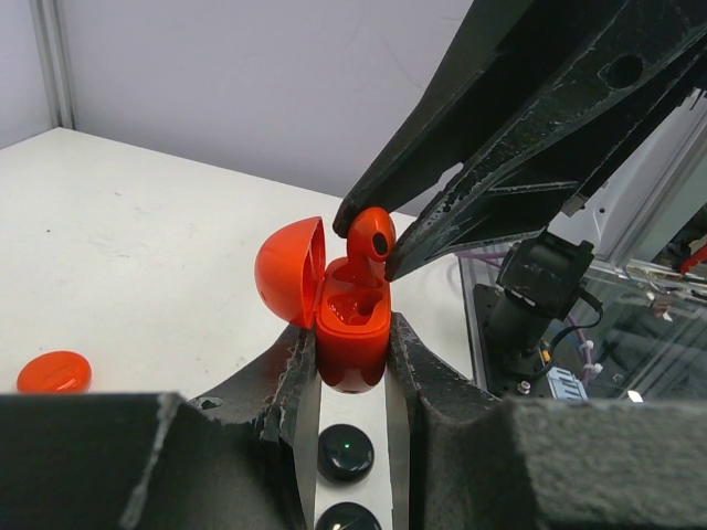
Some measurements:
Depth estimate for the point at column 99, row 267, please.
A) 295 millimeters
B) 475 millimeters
B
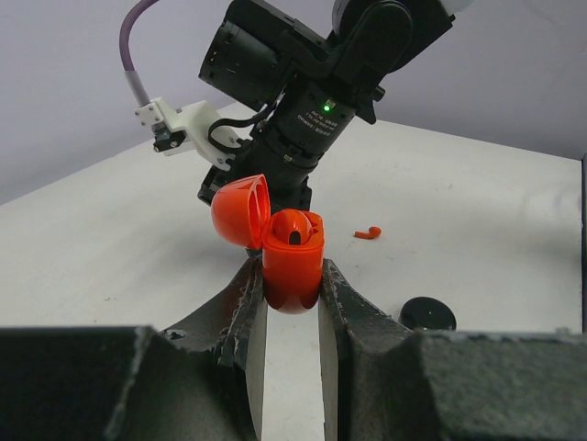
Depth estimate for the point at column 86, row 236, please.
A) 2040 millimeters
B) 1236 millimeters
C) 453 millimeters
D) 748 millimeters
C
